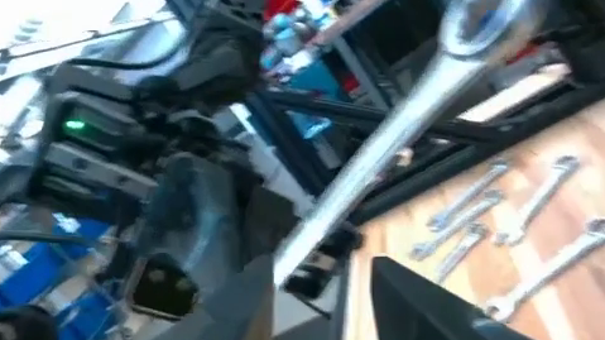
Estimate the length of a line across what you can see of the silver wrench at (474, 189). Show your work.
Real size: about 12.2 cm
Edges: (431, 228), (505, 162)
Size in the image = sqrt((505 - 431)^2 + (228 - 162)^2) = 99 px
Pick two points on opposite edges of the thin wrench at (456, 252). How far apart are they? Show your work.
Real size: about 7.3 cm
Edges: (436, 274), (483, 224)
Size in the image = sqrt((483 - 436)^2 + (274 - 224)^2) = 69 px
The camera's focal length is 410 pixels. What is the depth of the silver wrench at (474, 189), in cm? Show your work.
Distance from the camera = focal length * real size / size in the image = 410 * 12.2 / 99 = 50.5 cm
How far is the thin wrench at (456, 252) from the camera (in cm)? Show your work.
Distance from the camera = focal length * real size / size in the image = 410 * 7.3 / 69 = 43.4 cm
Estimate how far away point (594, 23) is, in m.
0.44
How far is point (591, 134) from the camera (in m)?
0.43
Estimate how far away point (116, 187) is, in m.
0.20
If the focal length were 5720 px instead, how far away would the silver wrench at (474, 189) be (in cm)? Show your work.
Distance from the camera = focal length * real size / size in the image = 5720 * 12.2 / 99 = 704.9 cm
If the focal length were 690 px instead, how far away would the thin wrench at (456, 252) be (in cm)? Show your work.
Distance from the camera = focal length * real size / size in the image = 690 * 7.3 / 69 = 73.0 cm
